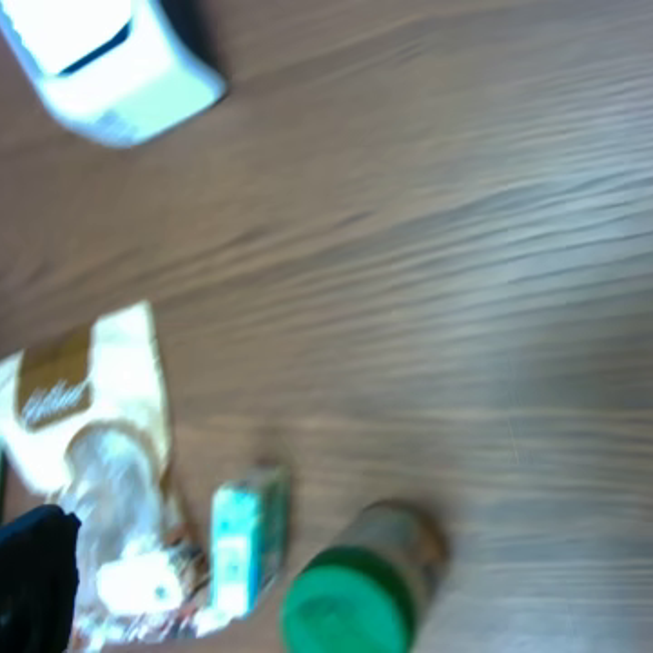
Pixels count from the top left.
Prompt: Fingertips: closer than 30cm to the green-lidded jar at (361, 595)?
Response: yes

